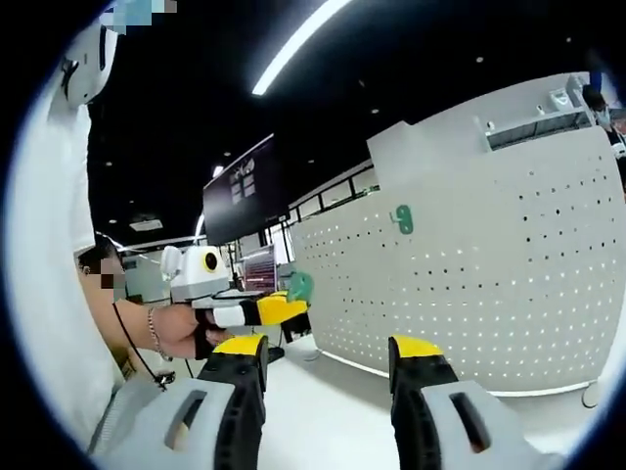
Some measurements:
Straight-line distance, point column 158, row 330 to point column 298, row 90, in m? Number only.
2.599
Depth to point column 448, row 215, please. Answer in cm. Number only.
24.7
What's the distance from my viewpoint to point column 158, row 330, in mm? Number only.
175
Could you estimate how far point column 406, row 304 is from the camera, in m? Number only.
0.318
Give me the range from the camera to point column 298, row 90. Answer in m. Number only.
1.964
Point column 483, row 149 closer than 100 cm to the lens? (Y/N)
N
